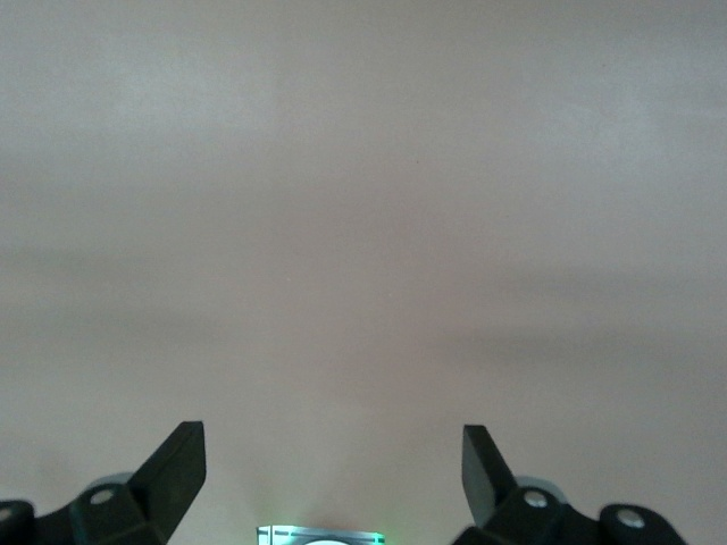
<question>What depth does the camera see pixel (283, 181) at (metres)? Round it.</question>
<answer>0.54</answer>
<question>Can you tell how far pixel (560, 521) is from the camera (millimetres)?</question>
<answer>99</answer>
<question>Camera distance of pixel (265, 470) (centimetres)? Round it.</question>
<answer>64</answer>
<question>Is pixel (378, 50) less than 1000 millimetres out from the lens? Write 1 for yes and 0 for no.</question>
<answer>1</answer>
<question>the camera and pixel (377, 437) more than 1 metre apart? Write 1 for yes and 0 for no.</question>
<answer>0</answer>
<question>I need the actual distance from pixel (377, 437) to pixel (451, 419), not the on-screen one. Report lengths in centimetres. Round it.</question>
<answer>11</answer>
